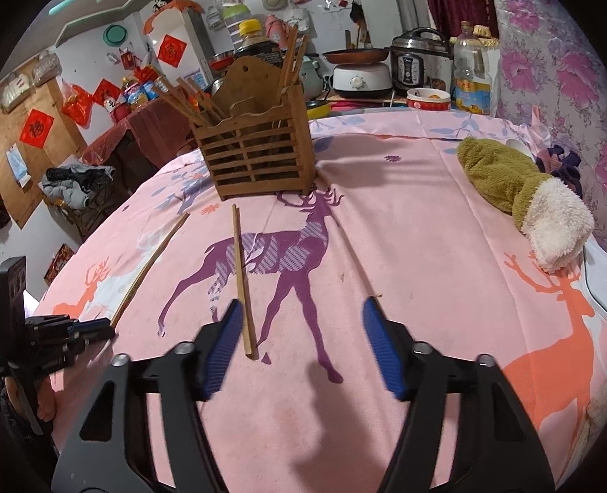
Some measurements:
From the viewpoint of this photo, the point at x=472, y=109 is 16 in away.
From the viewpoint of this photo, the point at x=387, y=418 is 4 in away.
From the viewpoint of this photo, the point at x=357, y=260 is 8 in away.
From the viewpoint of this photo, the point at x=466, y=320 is 5 in away.
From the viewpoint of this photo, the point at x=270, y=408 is 5 in away.
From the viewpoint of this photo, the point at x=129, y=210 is 17 in away.
